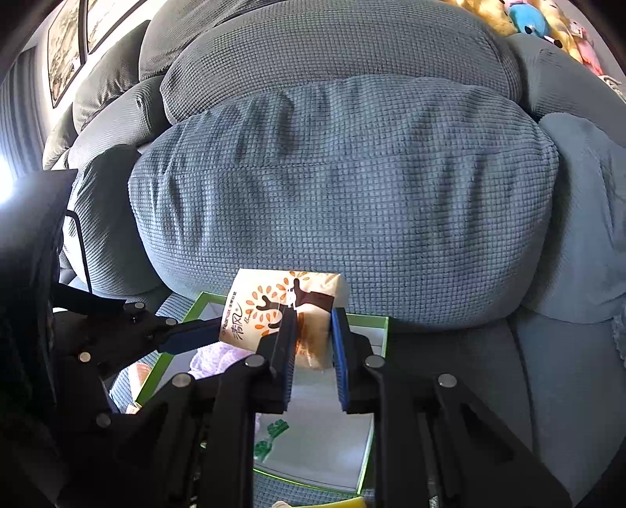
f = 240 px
**distance from pixel column 205, row 126 to pixel column 400, row 423 (cm)? Just the number.**
36.2

**Depth-wise, which is further back, pixel column 484, row 174 or pixel column 295, row 105?**
pixel column 295, row 105

**Between pixel column 400, row 423 and pixel column 382, row 122, which is at greater depth?**
pixel column 382, row 122

**How far is it from pixel column 432, row 322 over to pixel column 295, row 105 (cm)? Just the number.**
32.1

